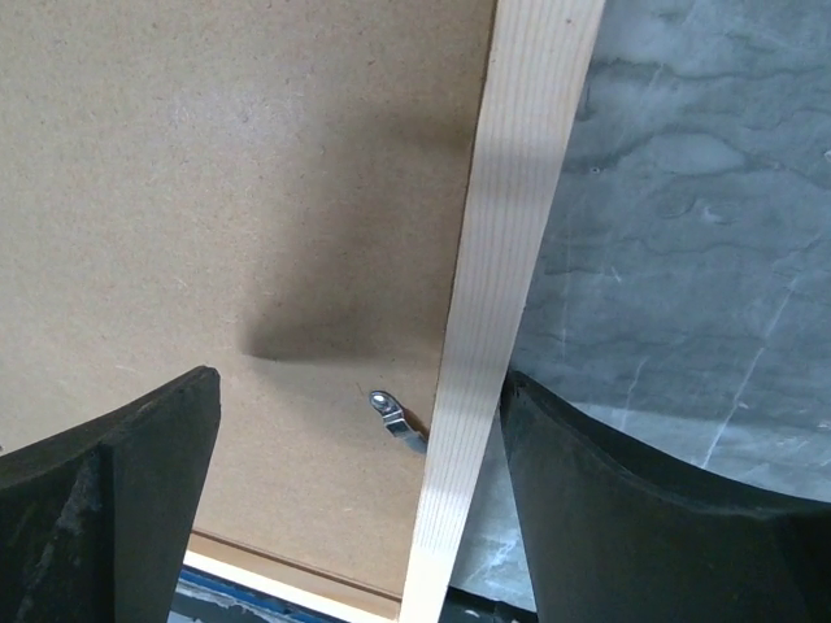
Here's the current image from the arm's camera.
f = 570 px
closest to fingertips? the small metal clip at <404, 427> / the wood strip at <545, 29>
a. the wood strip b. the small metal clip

b

